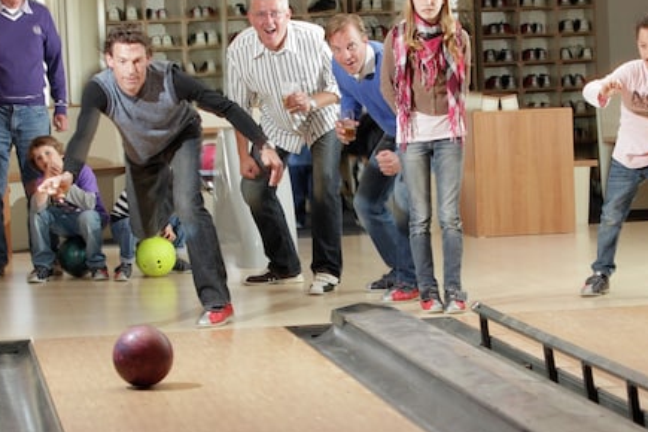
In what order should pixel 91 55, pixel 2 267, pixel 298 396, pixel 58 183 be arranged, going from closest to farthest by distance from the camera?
pixel 298 396 < pixel 58 183 < pixel 2 267 < pixel 91 55

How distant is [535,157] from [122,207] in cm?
266

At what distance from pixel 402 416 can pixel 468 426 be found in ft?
0.82

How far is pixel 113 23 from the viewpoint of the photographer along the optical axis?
55.8ft

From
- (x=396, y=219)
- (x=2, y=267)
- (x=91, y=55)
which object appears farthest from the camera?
(x=91, y=55)

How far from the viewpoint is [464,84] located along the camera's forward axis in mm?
6431

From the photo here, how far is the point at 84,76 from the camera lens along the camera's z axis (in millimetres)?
17214

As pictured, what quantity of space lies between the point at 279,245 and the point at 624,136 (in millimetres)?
1918

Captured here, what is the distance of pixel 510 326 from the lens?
18.5ft

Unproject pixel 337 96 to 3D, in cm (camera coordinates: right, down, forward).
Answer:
(6, -54, 722)

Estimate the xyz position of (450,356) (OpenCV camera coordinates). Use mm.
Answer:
(420, 467, 5244)

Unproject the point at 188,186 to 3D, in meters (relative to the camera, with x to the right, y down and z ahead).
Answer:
(-0.54, -0.11, 6.33)

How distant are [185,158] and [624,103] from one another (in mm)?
2003

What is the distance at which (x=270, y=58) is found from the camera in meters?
7.28

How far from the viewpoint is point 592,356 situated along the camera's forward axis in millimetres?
4933

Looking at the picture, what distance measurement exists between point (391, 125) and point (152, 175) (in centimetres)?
109

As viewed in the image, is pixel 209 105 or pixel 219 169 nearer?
pixel 209 105

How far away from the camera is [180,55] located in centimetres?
1730

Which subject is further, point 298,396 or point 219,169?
point 219,169

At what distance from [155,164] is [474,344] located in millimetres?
1523

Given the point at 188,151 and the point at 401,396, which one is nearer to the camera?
the point at 401,396

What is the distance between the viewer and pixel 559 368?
537 centimetres

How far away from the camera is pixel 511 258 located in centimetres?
863
